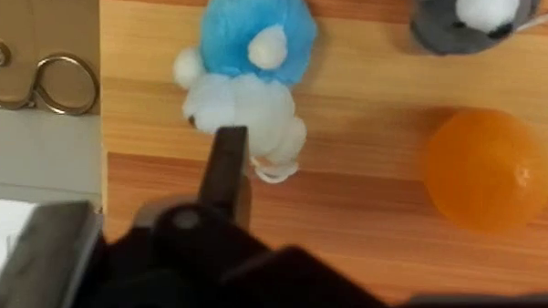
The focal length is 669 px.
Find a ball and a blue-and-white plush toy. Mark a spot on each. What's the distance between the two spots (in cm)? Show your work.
Ball: pixel (487, 171), depth: about 23.8 cm
Blue-and-white plush toy: pixel (259, 29), depth: about 21.6 cm
Offset in the image plane: about 9.3 cm
Depth offset = 23.8 - 21.6 = 2.2 cm
Distance = sqrt(offset in the image plane^2 + depth offset^2) = sqrt(9.3^2 + 2.2^2) = 9.6 cm
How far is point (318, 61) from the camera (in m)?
0.252
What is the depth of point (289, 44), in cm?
22.0
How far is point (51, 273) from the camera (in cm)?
9.8
